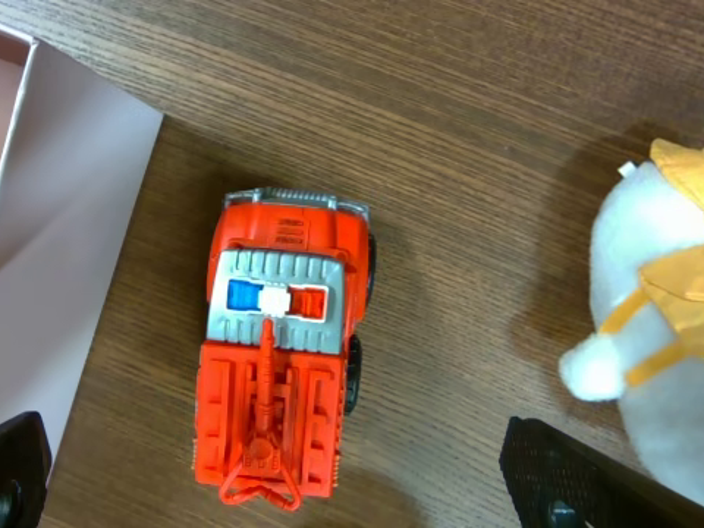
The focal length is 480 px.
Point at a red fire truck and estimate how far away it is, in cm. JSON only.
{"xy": [279, 352], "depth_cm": 14.3}
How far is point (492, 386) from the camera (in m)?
0.207
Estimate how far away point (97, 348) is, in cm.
21.9
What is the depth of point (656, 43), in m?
0.188
